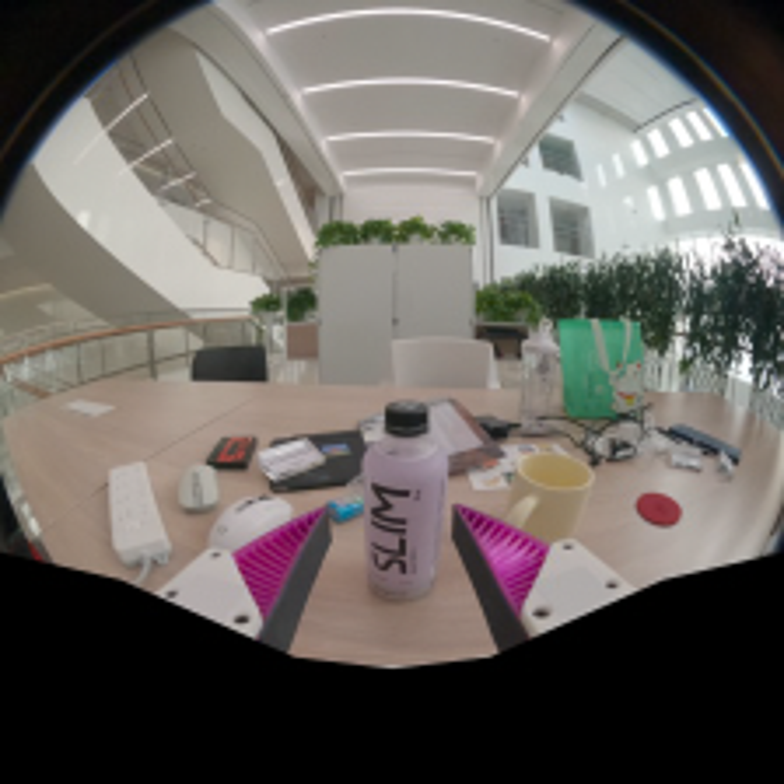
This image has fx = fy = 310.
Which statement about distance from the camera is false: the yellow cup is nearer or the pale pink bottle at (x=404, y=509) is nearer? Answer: the yellow cup is nearer
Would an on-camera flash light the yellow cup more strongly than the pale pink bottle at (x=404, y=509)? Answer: no
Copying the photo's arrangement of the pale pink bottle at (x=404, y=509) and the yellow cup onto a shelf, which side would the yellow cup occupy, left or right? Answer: right
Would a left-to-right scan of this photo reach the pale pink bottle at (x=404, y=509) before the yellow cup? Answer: yes
